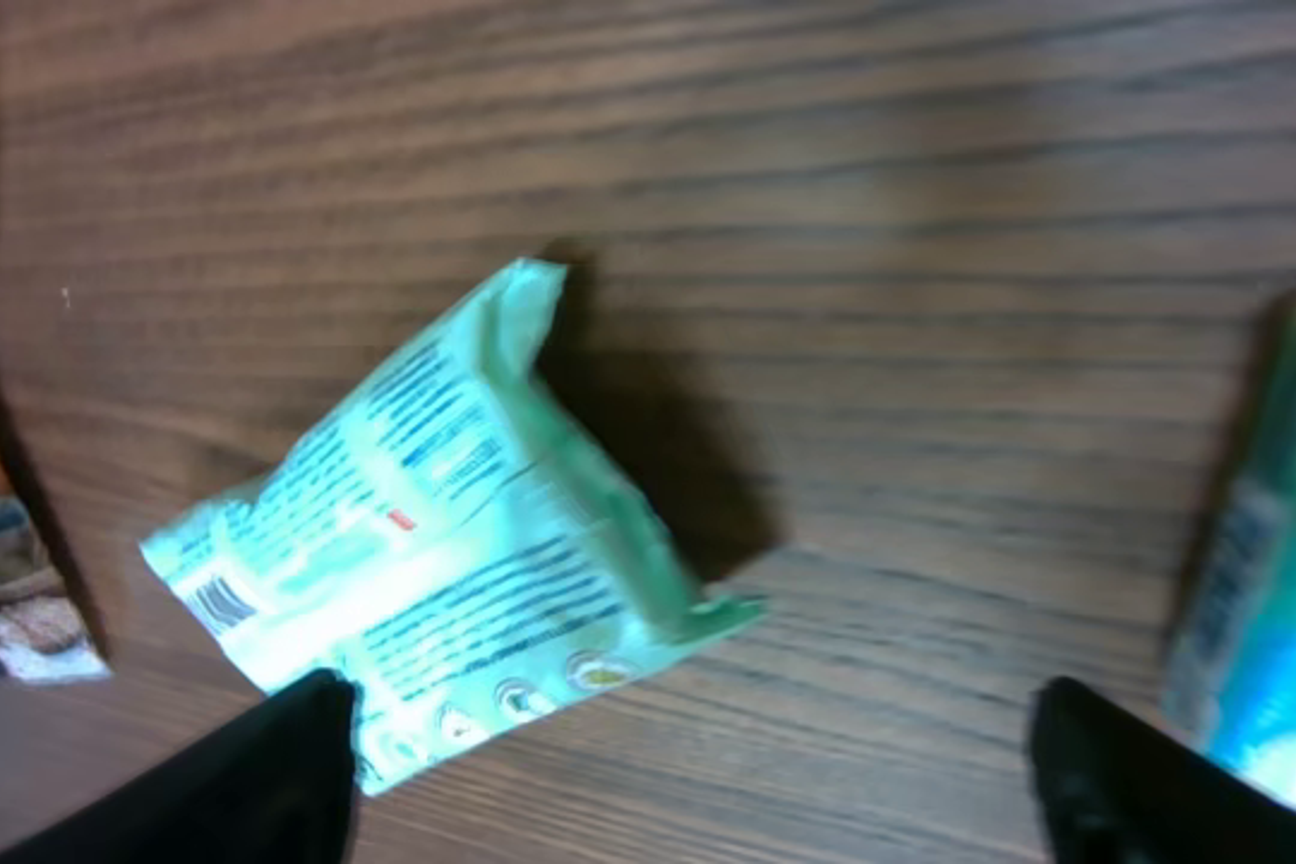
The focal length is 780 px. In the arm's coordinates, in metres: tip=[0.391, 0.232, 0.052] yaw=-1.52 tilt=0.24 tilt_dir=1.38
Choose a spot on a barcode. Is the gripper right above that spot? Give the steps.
Barcode: at (217, 603)
Going straight down, the gripper lands at: (785, 508)
Gap right in the picture ≈ -0.115 m
Gap up in the picture ≈ -0.026 m
Picture right, in the arm's axes = (cos(yaw), sin(yaw)) = (cos(-1.52), sin(-1.52)) = (0.051, -0.999)
Picture up, in the arm's axes = (-sin(yaw), cos(yaw)) = (0.999, 0.051)
Move = gap right × picture right + gap up × picture up = -0.115 × (0.051, -0.999) + (-0.026) × (0.999, 0.051) = (-0.032, 0.114) m
Goal = tip + move = (0.391, 0.232) + (-0.032, 0.114) = (0.359, 0.346) m
Distance to move = √((-0.032)² + 0.114²) = 0.118 m
Lined up (within 0.02 m)? 0.118 ≥ 0.02, so no
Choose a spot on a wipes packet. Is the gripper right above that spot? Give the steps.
Wipes packet: at (18, 627)
Going straight down, the gripper lands at: (785, 508)
Gap right in the picture ≈ -0.198 m
Gap up in the picture ≈ -0.056 m
Picture right, in the arm's axes = (cos(yaw), sin(yaw)) = (cos(-1.52), sin(-1.52)) = (0.051, -0.999)
Picture up, in the arm's axes = (-sin(yaw), cos(yaw)) = (0.999, 0.051)
Move = gap right × picture right + gap up × picture up = -0.198 × (0.051, -0.999) + (-0.056) × (0.999, 0.051) = (-0.066, 0.195) m
Goal = tip + move = (0.391, 0.232) + (-0.066, 0.195) = (0.325, 0.427) m
Distance to move = √((-0.066)² + 0.195²) = 0.206 m
Lined up (within 0.02 m)? 0.206 ≥ 0.02, so no
